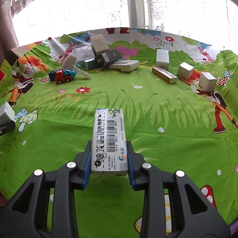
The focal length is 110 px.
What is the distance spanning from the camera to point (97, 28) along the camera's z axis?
0.423 meters

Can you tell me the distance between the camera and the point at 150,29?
382 millimetres

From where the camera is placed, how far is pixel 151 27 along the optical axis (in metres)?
0.378

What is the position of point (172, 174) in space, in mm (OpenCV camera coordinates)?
(43, 43, 75)

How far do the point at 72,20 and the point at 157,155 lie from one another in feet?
2.187

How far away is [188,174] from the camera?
0.376 feet

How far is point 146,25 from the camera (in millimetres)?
377

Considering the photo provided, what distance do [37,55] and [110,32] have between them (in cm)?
33.2

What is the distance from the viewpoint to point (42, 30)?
39.1cm

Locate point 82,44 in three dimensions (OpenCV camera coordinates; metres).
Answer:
(-0.154, -0.325, 0.398)

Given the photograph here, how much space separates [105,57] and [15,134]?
0.313 m

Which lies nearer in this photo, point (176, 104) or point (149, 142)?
point (149, 142)

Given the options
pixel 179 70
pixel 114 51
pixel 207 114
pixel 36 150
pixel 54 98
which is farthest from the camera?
pixel 114 51

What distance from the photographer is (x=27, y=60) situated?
0.275m

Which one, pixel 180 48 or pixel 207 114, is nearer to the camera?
pixel 207 114

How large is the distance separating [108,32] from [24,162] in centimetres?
53.8

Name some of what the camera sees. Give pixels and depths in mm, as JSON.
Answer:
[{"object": "narrow barcoded box", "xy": [108, 139], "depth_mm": 108}]

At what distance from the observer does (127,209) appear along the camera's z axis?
9.3cm
